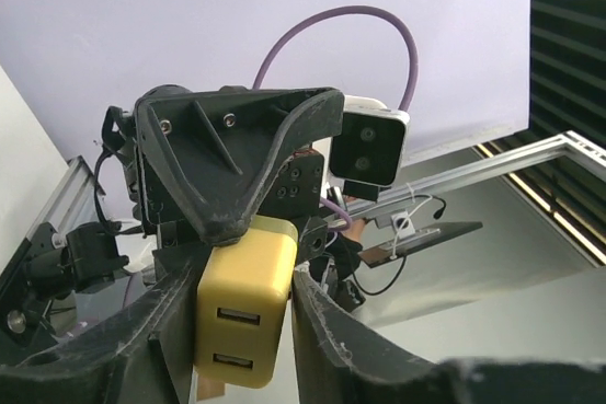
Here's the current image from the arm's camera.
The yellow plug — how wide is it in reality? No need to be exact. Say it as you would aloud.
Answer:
twenty-five millimetres
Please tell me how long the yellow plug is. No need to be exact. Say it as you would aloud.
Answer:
fifty-six millimetres
